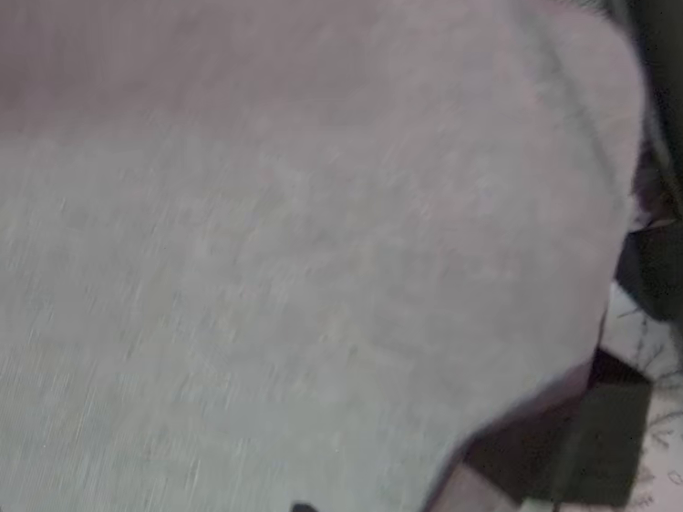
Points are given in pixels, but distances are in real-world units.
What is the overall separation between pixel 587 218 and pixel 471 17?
0.273ft

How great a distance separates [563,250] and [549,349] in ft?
0.110

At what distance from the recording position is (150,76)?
6.74 inches

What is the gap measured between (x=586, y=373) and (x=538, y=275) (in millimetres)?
42

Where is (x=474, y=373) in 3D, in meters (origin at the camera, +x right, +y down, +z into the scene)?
(0.041, 0.036, 0.239)

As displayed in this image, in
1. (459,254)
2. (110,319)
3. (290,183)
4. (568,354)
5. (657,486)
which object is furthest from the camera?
(657,486)

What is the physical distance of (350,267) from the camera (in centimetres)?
20.8

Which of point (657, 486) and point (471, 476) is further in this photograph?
point (657, 486)

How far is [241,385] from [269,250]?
4.0cm

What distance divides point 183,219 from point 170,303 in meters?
0.024

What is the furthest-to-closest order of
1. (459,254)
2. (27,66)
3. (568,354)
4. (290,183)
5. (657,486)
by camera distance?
1. (657,486)
2. (568,354)
3. (459,254)
4. (290,183)
5. (27,66)

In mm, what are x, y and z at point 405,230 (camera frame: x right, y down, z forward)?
(18, -9, 217)

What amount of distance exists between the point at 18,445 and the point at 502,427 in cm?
16.2

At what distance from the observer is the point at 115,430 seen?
0.179 m

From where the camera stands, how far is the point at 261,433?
0.653 ft

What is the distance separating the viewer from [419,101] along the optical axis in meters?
0.217

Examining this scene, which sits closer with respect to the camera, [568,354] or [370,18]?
[370,18]

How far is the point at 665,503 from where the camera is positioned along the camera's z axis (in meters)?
0.353

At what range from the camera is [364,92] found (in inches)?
8.08

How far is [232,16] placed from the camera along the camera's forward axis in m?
0.182

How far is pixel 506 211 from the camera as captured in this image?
240 mm

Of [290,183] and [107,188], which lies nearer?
[107,188]

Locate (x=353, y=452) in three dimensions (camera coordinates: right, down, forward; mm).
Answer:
(1, 59, 216)
